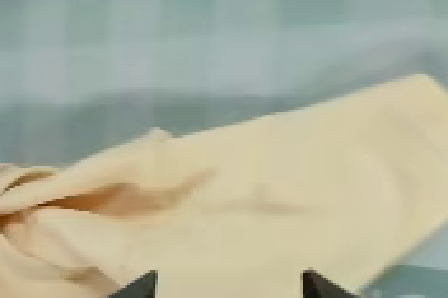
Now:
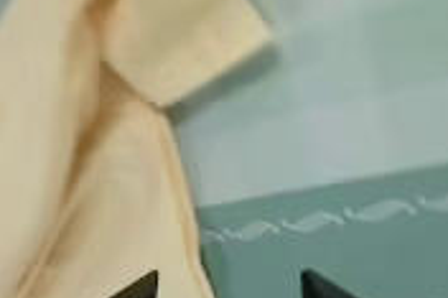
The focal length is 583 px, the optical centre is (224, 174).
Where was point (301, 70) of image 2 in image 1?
out of view
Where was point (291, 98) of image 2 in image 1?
out of view
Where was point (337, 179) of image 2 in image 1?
out of view
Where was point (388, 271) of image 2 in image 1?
out of view
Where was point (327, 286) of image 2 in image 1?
on the gripper
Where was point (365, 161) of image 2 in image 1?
out of view
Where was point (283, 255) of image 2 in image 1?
out of view
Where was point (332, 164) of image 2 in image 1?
out of view
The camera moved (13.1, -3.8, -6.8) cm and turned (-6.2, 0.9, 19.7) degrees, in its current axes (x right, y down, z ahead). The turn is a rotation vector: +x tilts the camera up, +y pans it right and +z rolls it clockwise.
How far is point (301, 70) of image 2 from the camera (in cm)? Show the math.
Same point in image 1: out of view, so can't triangulate
Depth ≈ 28.7 cm
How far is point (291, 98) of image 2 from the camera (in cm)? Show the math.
Same point in image 1: out of view, so can't triangulate
Depth ≈ 29.5 cm
